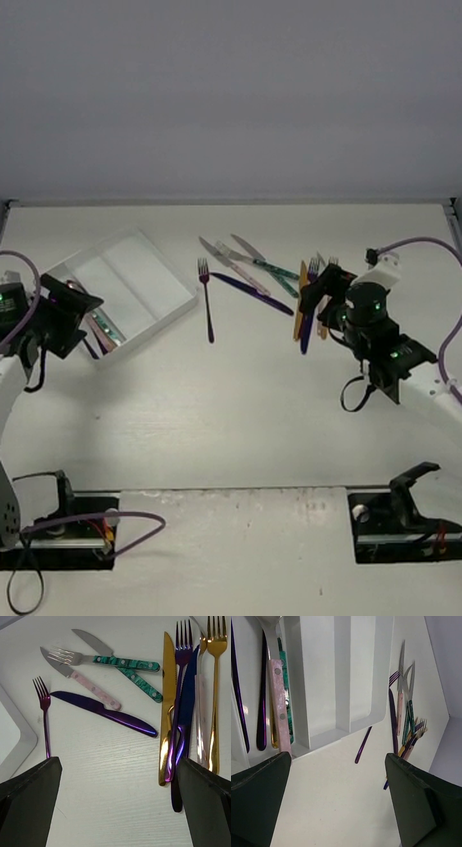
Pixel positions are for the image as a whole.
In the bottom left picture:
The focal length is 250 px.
The purple knife at x=104, y=711 within 100 mm of the fingers' ends? Reply YES or NO. NO
What's the approach-axis offset to the pink-handled knife at x=90, y=687 from the fingertips? In millimetres, please. Along where the gripper points, the separation between its tips and the pink-handled knife at x=90, y=687 is 218 mm.
Measure the sideways offset of the pink-handled knife at x=90, y=687 from the jaws. In millimetres, please. The side-to-side move that centers the gripper on the pink-handled knife at x=90, y=687 is 44 mm left.
